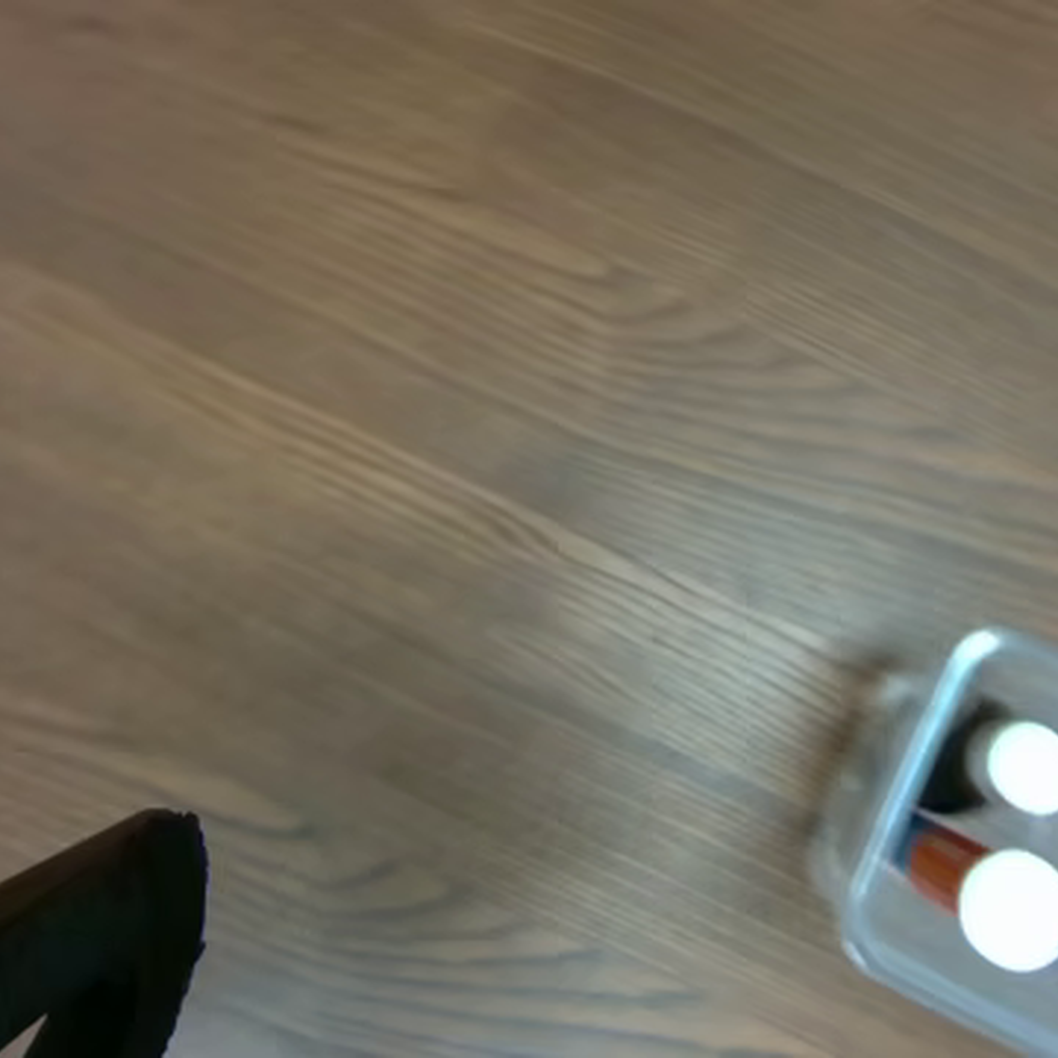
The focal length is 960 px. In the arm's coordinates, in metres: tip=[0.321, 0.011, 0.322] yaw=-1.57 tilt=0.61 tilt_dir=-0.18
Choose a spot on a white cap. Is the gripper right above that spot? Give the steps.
White cap: at (1015, 891)
Where the gripper would land: (559, 713)
Error right in the picture ≈ 0.137 m
Error up in the picture ≈ -0.047 m
Picture right, in the arm's axes = (cos(yaw), sin(yaw)) = (cos(-1.57), sin(-1.57)) = (0.001, -1.000)
Picture up, in the arm's axes = (-sin(yaw), cos(yaw)) = (1.000, 0.001)
Move = error right · picture right + error up · picture up = 0.137 · (0.001, -1.000) + (-0.047) · (1.000, 0.001) = (-0.047, -0.137) m
New position = tip + move = (0.321, 0.011) + (-0.047, -0.137) = (0.274, -0.126) m
Length of the move = √((-0.047)² + (-0.137)²) = 0.145 m
Lined up (within 0.02 m)? 0.145 ≥ 0.02, so no
